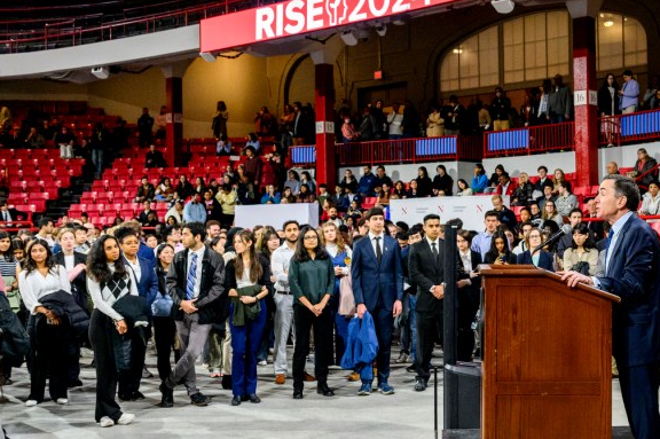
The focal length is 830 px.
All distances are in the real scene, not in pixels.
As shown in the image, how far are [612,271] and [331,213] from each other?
30.9 ft

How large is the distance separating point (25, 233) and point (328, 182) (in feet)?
31.8

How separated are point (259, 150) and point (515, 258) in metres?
12.5

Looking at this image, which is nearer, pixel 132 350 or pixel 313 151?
pixel 132 350

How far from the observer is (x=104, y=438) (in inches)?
227

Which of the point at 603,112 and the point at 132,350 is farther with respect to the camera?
the point at 603,112

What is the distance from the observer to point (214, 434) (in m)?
5.79

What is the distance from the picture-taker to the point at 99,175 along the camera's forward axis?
2157 centimetres

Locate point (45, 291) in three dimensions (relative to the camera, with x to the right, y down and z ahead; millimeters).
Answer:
(-2349, 597, 6899)

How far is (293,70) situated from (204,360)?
707 inches

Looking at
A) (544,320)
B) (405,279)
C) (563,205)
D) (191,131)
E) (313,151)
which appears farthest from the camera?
(191,131)

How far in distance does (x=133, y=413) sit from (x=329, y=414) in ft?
5.13

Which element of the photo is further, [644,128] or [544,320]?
[644,128]

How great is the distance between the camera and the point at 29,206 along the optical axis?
1980 cm

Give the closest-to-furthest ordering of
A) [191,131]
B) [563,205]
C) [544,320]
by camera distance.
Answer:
[544,320] → [563,205] → [191,131]

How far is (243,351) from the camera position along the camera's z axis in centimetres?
691

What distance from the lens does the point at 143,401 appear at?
711 cm

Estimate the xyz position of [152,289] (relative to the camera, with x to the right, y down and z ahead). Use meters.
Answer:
(-1.43, 0.57, 6.76)

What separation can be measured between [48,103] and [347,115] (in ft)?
37.3

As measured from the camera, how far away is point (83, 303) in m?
7.04

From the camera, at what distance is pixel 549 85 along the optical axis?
16.7m

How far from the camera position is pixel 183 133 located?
2593 centimetres

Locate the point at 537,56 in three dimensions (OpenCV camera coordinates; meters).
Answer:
(5.12, -4.00, 20.50)
